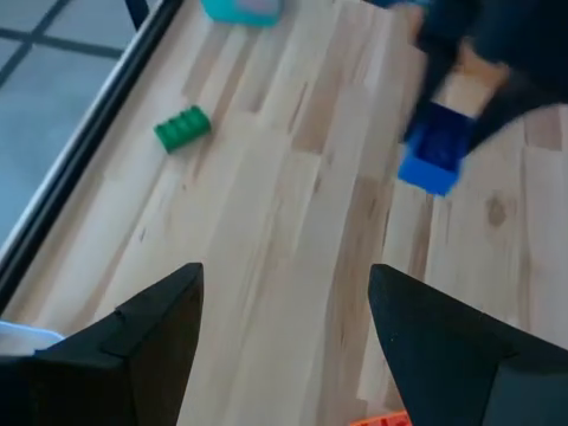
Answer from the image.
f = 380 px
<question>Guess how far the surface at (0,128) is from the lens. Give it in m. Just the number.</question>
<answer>1.648</answer>
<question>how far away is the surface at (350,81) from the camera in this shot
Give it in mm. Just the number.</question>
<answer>521</answer>
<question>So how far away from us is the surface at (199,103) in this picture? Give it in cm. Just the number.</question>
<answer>50.5</answer>
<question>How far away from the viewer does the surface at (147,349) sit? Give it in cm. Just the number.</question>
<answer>6.2</answer>
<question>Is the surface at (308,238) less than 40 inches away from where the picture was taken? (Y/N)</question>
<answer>Y</answer>
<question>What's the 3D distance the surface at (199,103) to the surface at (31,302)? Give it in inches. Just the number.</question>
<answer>12.2</answer>
